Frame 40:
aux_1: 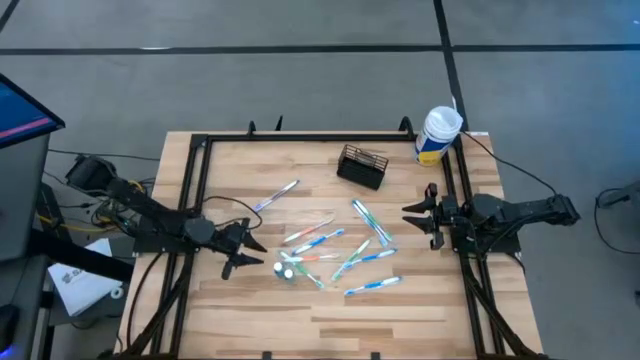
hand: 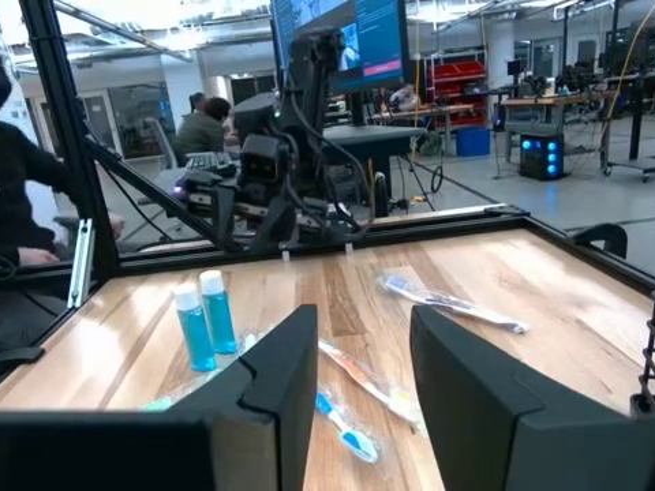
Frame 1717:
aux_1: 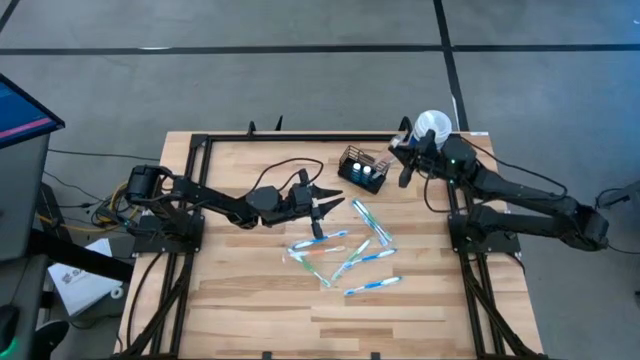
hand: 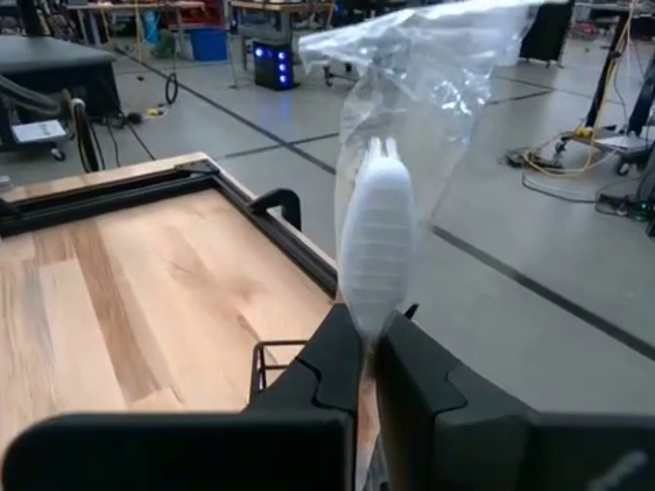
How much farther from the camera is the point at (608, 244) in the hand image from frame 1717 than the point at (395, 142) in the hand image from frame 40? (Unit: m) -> 1.01 metres.
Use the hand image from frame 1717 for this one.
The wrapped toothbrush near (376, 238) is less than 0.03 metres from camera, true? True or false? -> False.
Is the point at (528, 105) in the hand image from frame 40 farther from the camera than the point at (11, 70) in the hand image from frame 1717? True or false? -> True.
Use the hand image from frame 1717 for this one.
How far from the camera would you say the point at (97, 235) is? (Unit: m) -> Approximately 0.60 metres.
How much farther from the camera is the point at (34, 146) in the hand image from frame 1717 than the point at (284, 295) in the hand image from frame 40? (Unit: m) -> 2.70 metres.
